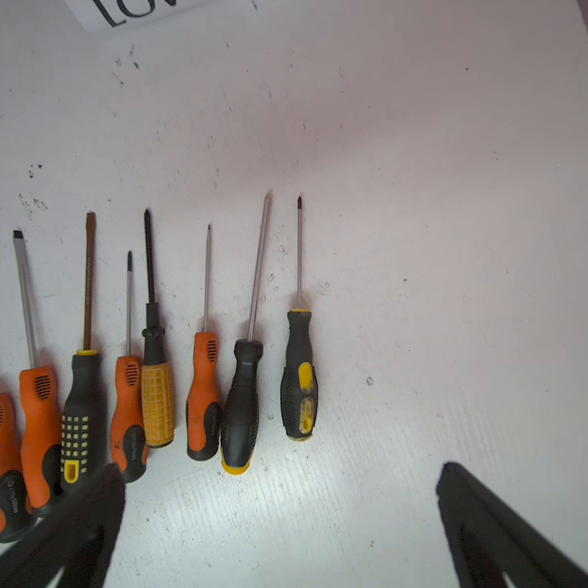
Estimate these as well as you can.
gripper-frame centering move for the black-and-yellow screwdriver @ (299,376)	right 0.5 centimeters; down 5.7 centimeters
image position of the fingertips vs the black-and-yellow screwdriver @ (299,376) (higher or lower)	lower
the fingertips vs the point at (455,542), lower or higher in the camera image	higher
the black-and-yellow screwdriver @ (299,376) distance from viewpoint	22.2 centimeters
